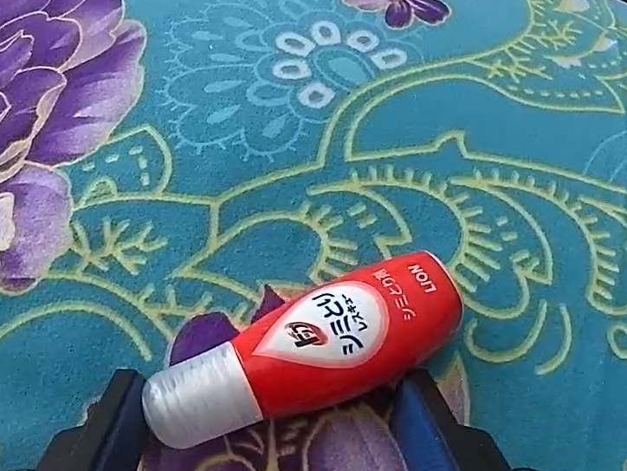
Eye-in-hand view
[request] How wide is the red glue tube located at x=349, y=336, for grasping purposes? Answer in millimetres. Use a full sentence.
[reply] The physical width of the red glue tube located at x=349, y=336 comes out to 24 millimetres.
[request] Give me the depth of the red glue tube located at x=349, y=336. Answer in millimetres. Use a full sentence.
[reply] From the lens, the red glue tube located at x=349, y=336 is about 110 millimetres away.
